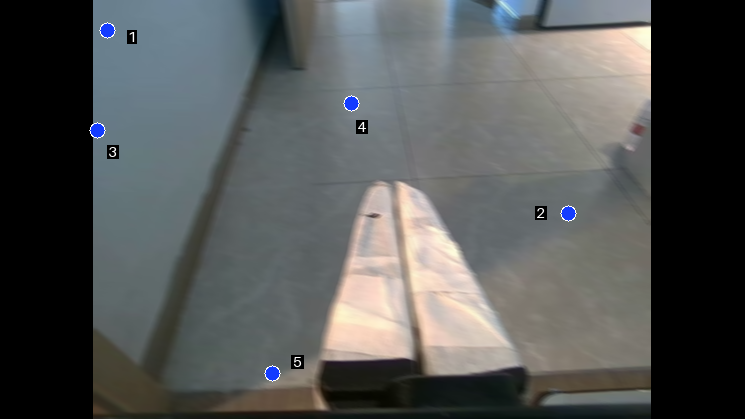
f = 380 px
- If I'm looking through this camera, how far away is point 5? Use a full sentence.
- Relative to the camera, point 5 sits at a depth of 75.9 cm.
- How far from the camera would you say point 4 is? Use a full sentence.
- The depth of point 4 is 153.4 cm.
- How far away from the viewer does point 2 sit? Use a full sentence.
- The camera is separated from point 2 by 107.4 cm.
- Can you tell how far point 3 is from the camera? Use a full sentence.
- The z-distance from the camera to point 3 is 61.1 cm.
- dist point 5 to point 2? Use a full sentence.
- Between point 5 and point 2, the distance is 87.4 cm.
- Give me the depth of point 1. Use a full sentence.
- Measured from the camera, point 1 is 65.0 cm away.
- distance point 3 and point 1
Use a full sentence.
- The estimated distance from point 1 to point 3 is 18.7 cm.
